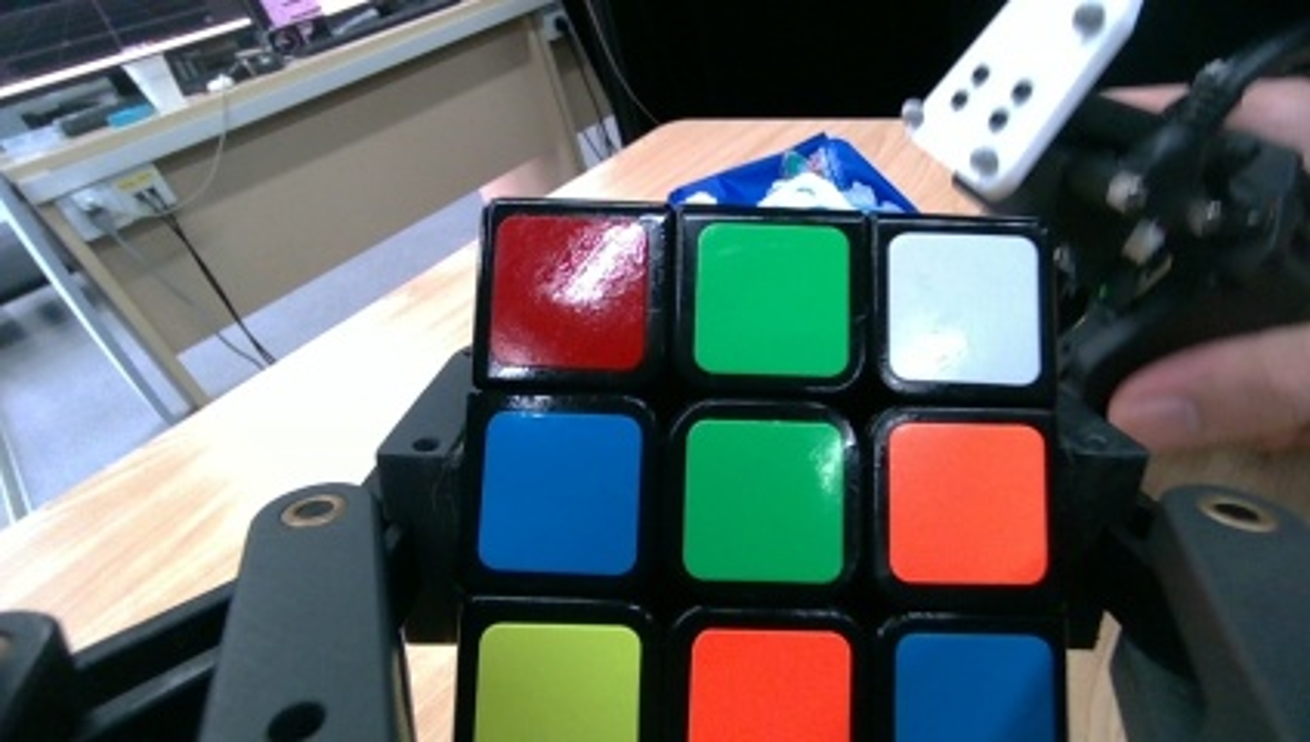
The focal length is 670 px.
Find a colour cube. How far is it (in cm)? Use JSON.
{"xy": [758, 564], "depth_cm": 7.1}
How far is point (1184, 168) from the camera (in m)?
0.146
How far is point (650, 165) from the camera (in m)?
0.592
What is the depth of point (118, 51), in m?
1.495
